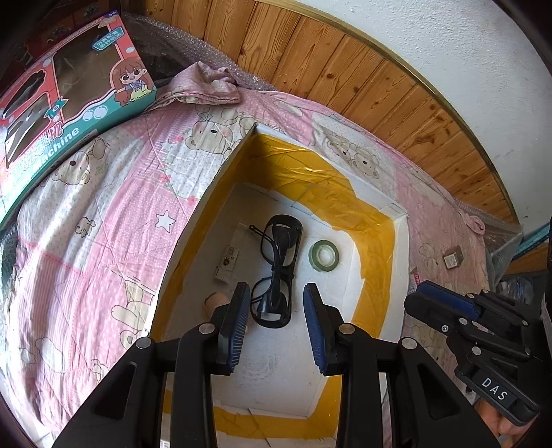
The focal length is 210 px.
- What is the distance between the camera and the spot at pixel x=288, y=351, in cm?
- 25.0 centimetres
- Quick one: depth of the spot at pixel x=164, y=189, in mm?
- 268 millimetres
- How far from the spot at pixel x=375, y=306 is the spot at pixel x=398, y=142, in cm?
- 45.2 centimetres
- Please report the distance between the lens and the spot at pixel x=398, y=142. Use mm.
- 459 millimetres
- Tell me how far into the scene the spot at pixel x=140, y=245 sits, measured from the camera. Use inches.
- 9.2 inches
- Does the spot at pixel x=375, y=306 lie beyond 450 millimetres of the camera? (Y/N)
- N
